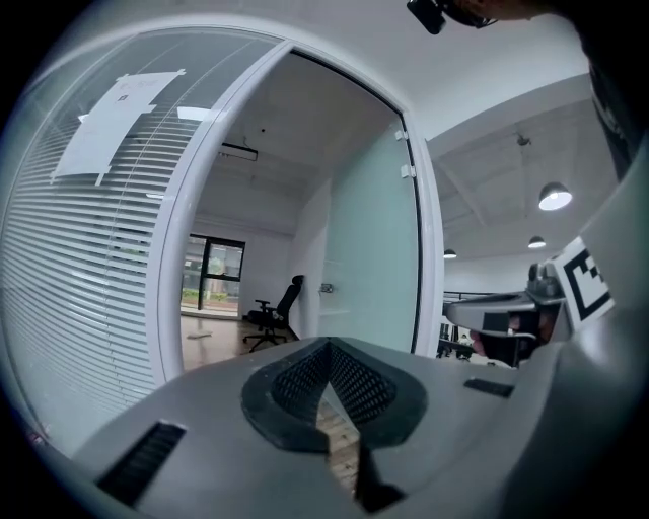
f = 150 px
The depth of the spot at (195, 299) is 294.2 centimeters.
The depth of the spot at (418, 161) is 76.5 centimeters.
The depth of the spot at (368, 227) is 103.7 centimeters.
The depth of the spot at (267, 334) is 215.3 centimeters.
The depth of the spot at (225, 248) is 333.4 centimeters.
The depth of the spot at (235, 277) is 338.8 centimeters.
